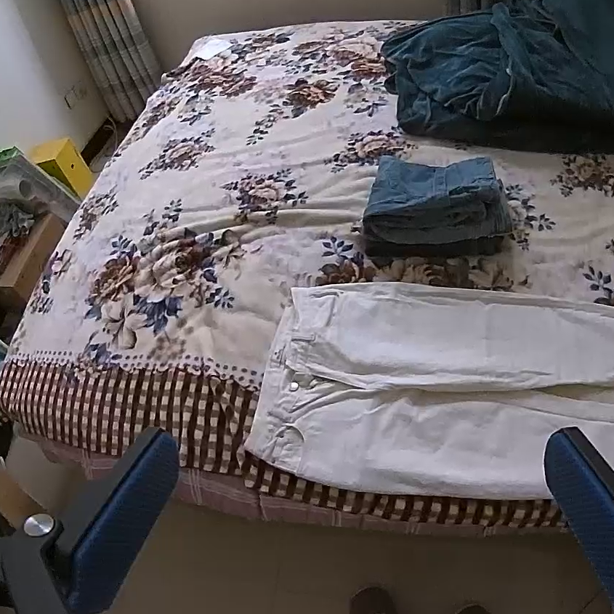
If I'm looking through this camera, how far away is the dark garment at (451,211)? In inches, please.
33.5 inches
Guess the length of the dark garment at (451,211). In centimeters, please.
28.7 centimeters
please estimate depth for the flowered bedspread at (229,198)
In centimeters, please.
107.8 centimeters
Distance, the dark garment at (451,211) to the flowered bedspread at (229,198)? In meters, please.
0.563 meters
